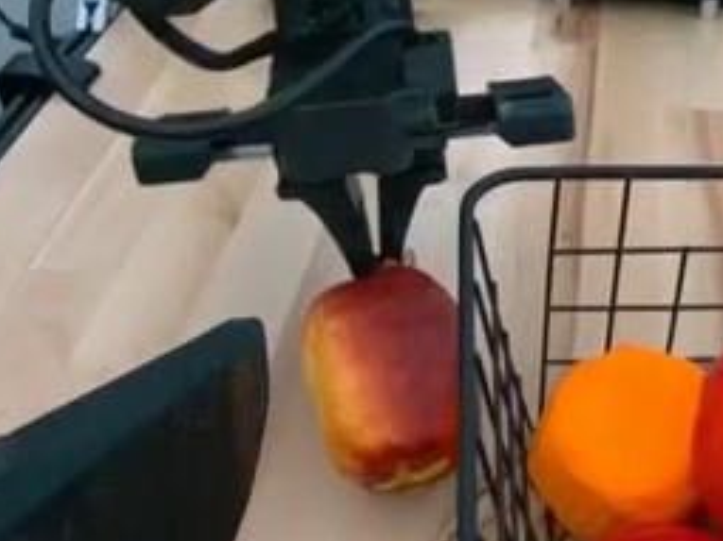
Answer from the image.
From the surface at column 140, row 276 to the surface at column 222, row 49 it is 208 millimeters.
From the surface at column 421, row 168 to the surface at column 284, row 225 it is 151 millimeters.
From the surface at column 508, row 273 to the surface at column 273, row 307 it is 118 millimeters.
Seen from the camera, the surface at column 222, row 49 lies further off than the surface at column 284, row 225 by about 124 millimeters.
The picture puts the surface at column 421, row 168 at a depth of 366 millimeters.
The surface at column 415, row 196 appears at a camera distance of 381 millimeters.
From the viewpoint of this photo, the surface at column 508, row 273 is 466 millimeters away.
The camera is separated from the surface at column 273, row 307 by 462 millimeters.
